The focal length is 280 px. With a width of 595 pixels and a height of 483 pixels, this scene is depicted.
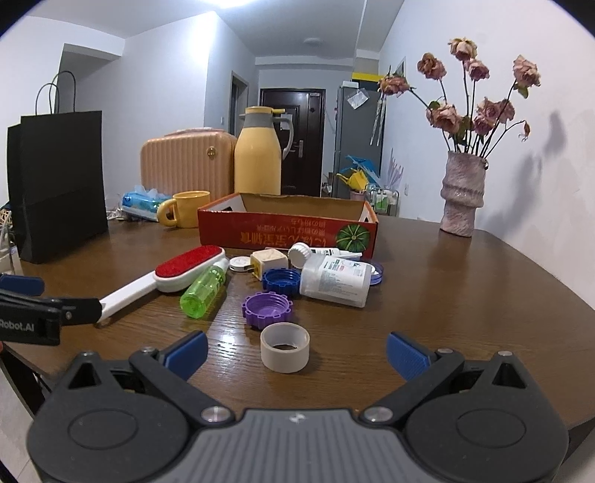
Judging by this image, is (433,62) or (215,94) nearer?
(433,62)

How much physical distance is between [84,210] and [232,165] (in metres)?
0.434

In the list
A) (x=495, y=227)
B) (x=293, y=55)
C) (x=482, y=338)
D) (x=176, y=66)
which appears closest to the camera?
(x=482, y=338)

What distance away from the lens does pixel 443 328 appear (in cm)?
29.8

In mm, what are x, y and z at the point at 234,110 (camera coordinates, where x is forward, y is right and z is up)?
(3640, -983, 2409)

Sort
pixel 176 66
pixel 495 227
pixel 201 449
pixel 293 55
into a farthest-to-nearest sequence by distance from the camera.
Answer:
1. pixel 293 55
2. pixel 176 66
3. pixel 495 227
4. pixel 201 449

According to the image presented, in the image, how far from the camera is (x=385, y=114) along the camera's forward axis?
9.069 feet

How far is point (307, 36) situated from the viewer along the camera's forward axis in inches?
115.84

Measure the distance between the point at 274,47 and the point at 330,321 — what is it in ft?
15.518

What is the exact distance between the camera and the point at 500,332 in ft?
0.932

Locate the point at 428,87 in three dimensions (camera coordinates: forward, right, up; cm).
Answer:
(135.8, 83.9, 116.8)

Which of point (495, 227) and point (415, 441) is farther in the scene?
point (495, 227)

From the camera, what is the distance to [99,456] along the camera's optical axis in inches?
1.32

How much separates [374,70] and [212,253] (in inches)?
157.65

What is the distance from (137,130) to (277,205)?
3132 mm

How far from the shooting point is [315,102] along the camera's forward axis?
4.276 m

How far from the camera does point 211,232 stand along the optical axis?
1.647 ft

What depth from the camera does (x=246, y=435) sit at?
0.160 feet

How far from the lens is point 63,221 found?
18.27 inches

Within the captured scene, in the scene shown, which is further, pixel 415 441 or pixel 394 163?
pixel 394 163

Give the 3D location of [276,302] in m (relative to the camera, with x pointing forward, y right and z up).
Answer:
(0.315, -0.026, -0.038)

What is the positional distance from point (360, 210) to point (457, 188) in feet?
0.991

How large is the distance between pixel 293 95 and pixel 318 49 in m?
1.046
